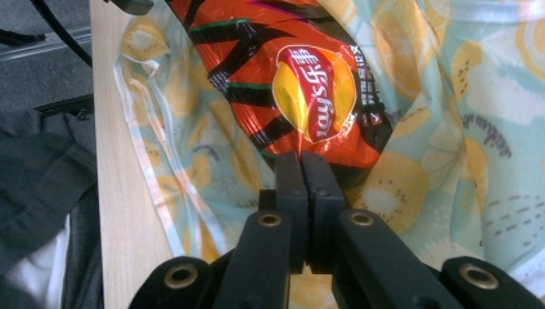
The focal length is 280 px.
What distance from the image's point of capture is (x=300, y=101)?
120 mm

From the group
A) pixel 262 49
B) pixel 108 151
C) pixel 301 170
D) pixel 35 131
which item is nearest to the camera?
pixel 301 170

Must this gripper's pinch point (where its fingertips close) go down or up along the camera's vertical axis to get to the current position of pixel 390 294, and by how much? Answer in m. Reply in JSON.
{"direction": "down", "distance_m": 0.018}

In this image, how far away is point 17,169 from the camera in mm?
254

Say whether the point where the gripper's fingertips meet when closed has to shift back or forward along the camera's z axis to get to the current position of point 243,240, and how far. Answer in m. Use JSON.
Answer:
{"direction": "back", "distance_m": 0.050}

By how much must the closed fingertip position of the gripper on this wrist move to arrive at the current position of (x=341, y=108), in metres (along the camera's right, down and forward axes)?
(0.026, -0.030, 0.029)

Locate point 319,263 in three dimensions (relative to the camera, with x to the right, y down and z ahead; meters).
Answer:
(0.014, 0.032, 0.081)

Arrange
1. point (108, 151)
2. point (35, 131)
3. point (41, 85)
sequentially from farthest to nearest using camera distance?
1. point (41, 85)
2. point (35, 131)
3. point (108, 151)

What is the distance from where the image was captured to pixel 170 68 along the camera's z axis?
22.1cm

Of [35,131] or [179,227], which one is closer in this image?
[179,227]

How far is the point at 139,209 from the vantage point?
20.8 centimetres

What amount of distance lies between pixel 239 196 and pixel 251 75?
0.10 metres

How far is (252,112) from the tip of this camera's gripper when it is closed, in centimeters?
3.7

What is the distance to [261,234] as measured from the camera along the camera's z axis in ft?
0.21

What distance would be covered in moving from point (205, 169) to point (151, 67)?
9.1cm

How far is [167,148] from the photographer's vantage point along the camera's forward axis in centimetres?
22.5

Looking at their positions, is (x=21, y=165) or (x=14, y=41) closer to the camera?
(x=21, y=165)

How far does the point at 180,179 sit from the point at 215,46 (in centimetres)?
10.9

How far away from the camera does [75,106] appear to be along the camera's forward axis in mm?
335

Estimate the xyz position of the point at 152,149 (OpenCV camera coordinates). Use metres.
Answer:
(-0.096, -0.004, 0.224)

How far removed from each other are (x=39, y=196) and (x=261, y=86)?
249 mm

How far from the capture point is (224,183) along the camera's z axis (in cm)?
21.3

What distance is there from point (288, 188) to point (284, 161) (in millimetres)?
20

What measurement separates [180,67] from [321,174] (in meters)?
0.18

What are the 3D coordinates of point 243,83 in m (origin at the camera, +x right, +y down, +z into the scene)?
(-0.014, -0.034, 0.135)

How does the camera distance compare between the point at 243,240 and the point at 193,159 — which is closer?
the point at 243,240

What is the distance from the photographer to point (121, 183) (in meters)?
0.22
